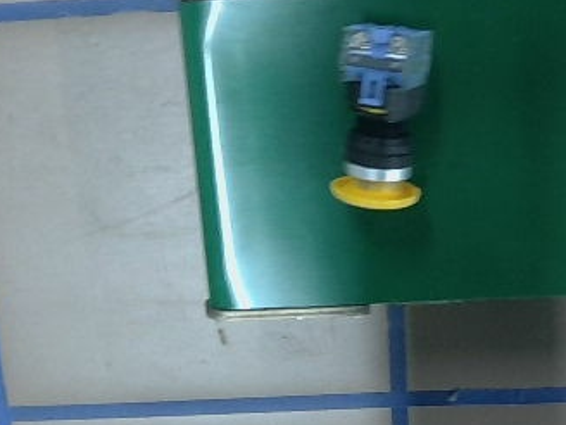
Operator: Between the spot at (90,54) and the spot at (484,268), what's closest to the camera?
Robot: spot at (484,268)
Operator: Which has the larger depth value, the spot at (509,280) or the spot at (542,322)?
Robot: spot at (542,322)
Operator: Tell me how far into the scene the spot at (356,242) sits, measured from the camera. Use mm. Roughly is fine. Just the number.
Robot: 379
